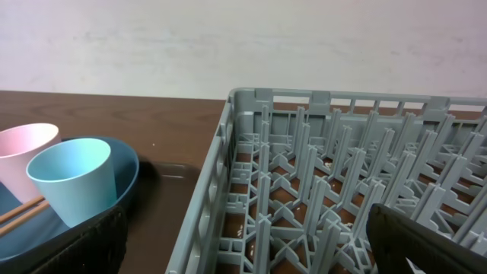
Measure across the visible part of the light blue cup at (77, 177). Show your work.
True size ~ 7.0 cm
Opposite edges: (44, 196), (110, 160)
Size in the image = sqrt((110 - 44)**2 + (196 - 160)**2) = 75 px
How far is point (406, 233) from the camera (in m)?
0.07
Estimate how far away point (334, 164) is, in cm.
35.3
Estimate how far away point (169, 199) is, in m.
0.33
